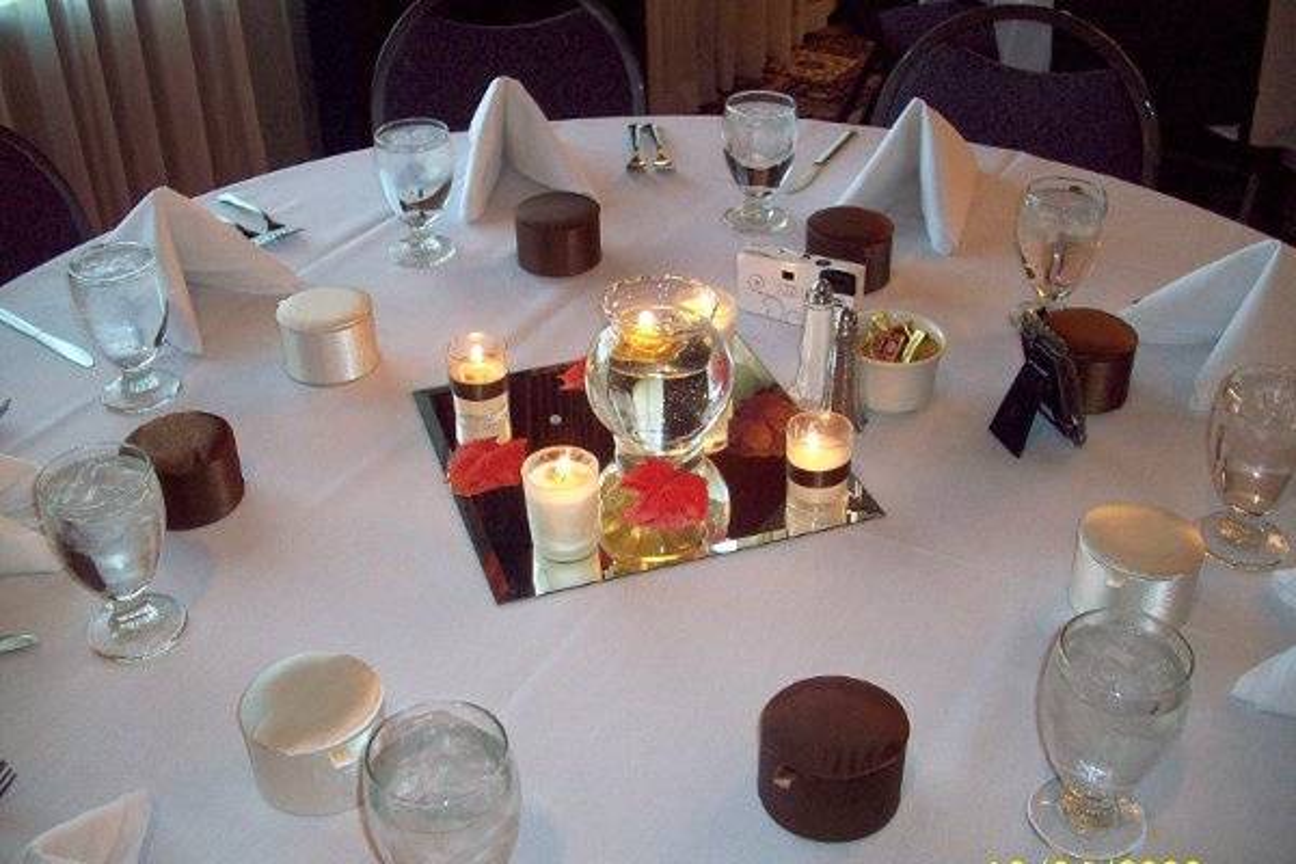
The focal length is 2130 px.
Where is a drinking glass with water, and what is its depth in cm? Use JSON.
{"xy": [113, 545], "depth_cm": 147.7}
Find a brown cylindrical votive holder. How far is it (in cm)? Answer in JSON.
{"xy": [832, 757], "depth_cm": 135.0}
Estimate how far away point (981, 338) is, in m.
1.89
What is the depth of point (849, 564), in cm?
159.1
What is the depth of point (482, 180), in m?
2.15
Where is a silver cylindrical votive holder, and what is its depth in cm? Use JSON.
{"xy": [309, 731], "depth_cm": 137.6}
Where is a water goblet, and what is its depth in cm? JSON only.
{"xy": [1107, 726], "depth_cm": 129.6}
